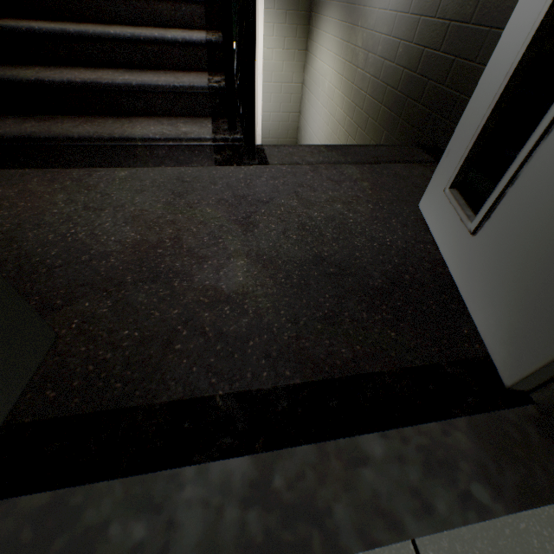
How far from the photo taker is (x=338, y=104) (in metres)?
3.81

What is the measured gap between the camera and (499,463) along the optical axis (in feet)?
2.21

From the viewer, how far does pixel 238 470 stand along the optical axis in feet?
2.07

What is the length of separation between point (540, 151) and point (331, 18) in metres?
4.43

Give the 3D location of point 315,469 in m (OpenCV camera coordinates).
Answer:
(0.09, 0.45, 0.64)

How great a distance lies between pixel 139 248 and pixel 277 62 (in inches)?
214

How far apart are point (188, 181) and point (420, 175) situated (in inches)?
55.5

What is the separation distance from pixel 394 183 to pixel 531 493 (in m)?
1.46

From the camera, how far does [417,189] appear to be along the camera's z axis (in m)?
1.61

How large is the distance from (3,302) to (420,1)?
3219 millimetres

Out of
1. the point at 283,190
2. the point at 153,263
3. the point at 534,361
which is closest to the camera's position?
the point at 534,361

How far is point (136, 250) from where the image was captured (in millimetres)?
1106

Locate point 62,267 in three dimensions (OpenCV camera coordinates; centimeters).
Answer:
(-79, -3, 102)

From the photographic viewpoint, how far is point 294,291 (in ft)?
3.32

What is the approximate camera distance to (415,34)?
88.8 inches

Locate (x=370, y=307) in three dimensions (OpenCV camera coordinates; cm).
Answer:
(33, 11, 98)

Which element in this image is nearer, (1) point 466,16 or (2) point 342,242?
(2) point 342,242

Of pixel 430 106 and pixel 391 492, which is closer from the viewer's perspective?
pixel 391 492

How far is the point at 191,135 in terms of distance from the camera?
1.50m

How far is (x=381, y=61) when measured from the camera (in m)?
2.74

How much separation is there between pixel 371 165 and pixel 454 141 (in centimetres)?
64

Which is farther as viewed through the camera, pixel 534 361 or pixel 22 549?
pixel 534 361

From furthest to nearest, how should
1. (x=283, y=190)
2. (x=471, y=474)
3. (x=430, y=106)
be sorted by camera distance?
(x=430, y=106) → (x=283, y=190) → (x=471, y=474)
